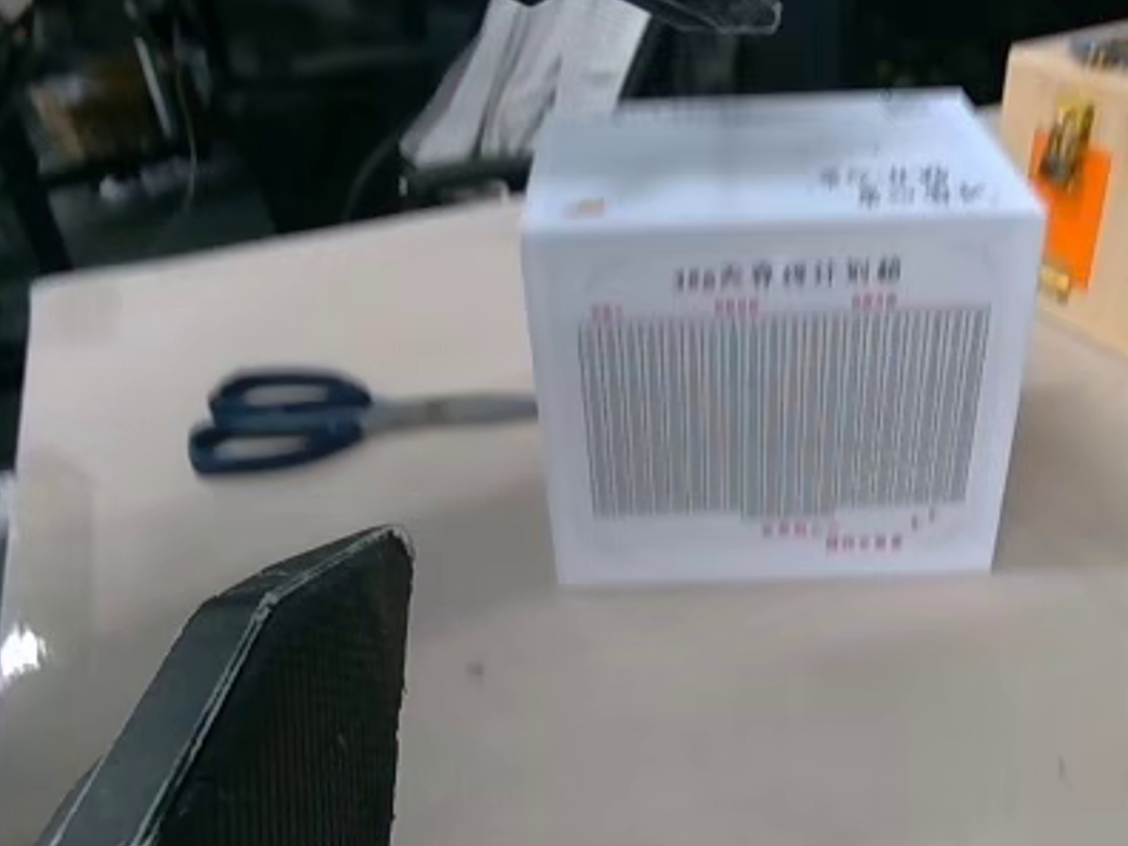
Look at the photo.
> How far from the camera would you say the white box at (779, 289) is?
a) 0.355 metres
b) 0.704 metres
a
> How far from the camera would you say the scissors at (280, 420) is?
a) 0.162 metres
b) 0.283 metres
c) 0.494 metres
c
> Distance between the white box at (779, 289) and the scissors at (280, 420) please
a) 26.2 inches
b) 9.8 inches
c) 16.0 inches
b
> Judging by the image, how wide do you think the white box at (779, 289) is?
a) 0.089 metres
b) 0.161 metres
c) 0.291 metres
b
